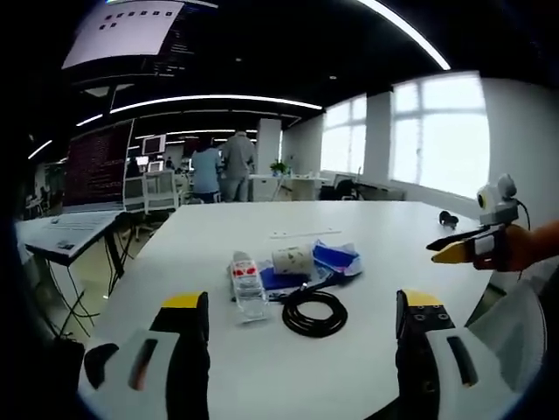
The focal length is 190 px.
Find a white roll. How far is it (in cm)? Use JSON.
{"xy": [293, 260], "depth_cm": 37.6}
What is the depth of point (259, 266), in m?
0.43
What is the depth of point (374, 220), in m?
0.92
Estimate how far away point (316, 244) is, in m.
0.46
